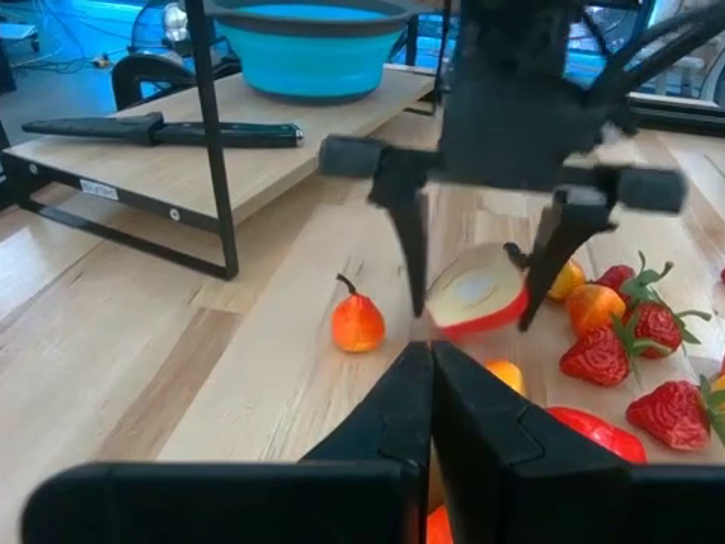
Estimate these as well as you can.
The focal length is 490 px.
Q: Should a rope on the halved apple be pulled leftwards to centre it in the frame?
A: yes
Q: Is pulling the small orange fruit at (x=594, y=302) to the right in the photo a way to move it away from the halved apple?
A: yes
Q: In a sideways sweep starting at the far right edge of the camera view, does the gripper line up with the small orange fruit at (x=594, y=302) before or after its current spot?
A: before
